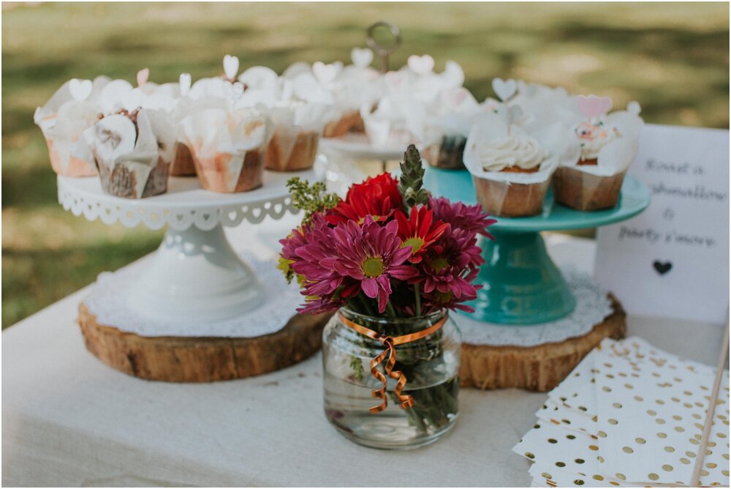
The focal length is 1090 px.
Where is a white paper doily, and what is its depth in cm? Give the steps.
Location: (226, 328)
Opposite edges: (86, 306), (301, 301)
Size in the image = √((301 − 86)² + (306 − 301)²) = 215 px
Actual size ≈ 22.8 cm
Distance from the camera = focal length × actual size ÷ size in the image = 1090 × 22.8 ÷ 215 = 115.6 cm
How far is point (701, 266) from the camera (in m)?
1.193
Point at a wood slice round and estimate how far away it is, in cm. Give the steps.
Location: (202, 351)
Opposite edges: (90, 351), (318, 348)
Size in the image = √((318 − 90)² + (351 − 348)²) = 228 px
Actual size ≈ 23.1 cm
Distance from the camera = focal length × actual size ÷ size in the image = 1090 × 23.1 ÷ 228 = 110.4 cm
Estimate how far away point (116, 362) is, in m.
1.114
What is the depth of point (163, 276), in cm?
114.6
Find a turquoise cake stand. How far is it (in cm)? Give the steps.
Location: (527, 255)
Opposite edges: (481, 268), (648, 204)
Size in the image = √((648 − 481)² + (268 − 204)²) = 179 px
Actual size ≈ 18.5 cm
Distance from the camera = focal length × actual size ÷ size in the image = 1090 × 18.5 ÷ 179 = 112.7 cm
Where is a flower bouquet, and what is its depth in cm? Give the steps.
Location: (387, 301)
Opposite edges: (379, 176), (398, 446)
Size in the image = √((398 − 379)² + (446 − 176)²) = 271 px
Actual size ≈ 23.4 cm
Distance from the camera = focal length × actual size ÷ size in the image = 1090 × 23.4 ÷ 271 = 94.1 cm
